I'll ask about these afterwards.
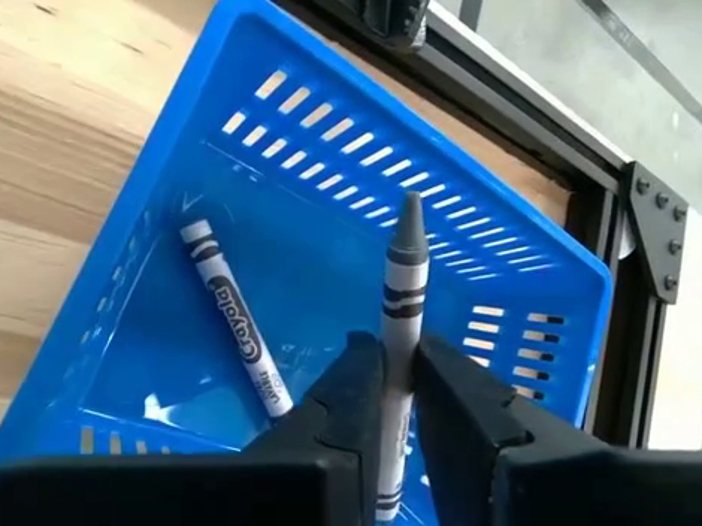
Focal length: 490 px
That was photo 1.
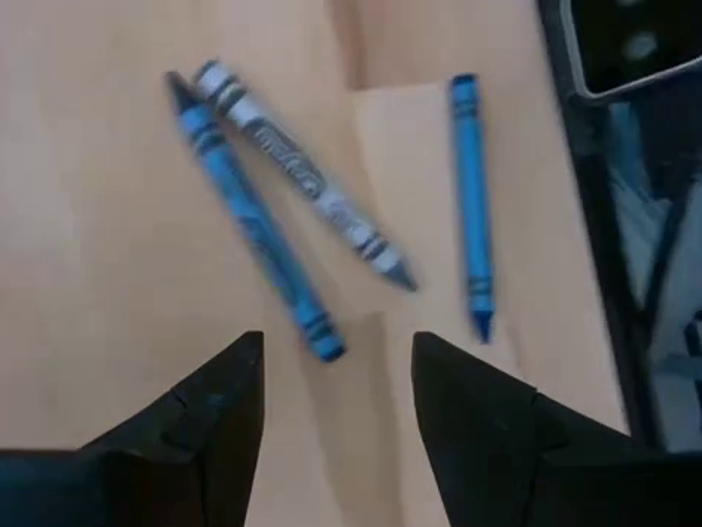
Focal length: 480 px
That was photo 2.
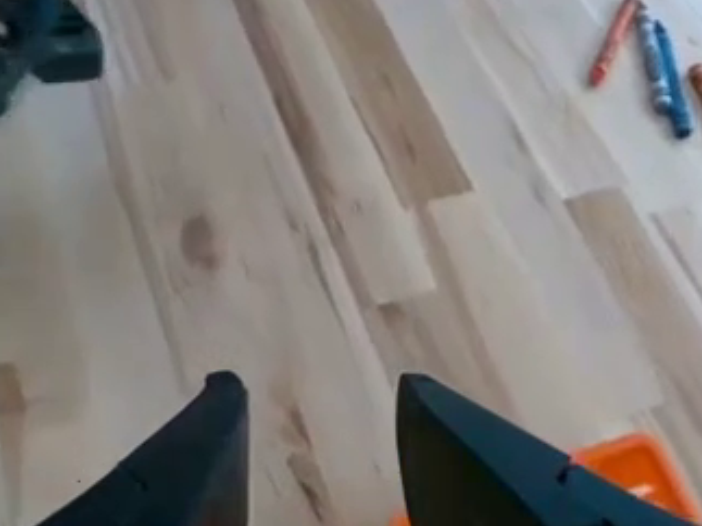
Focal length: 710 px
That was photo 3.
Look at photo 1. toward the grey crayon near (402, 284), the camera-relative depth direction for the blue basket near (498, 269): closer
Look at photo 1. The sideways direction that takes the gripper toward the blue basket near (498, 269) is right.
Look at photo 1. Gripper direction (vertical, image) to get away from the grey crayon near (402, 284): down.
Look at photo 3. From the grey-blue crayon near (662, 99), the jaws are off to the left as seen in the photo.
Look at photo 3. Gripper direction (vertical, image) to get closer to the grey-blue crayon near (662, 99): up.
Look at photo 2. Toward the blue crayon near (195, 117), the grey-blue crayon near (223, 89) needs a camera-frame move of 0.6 cm left, 0.9 cm down and 0.4 cm back.
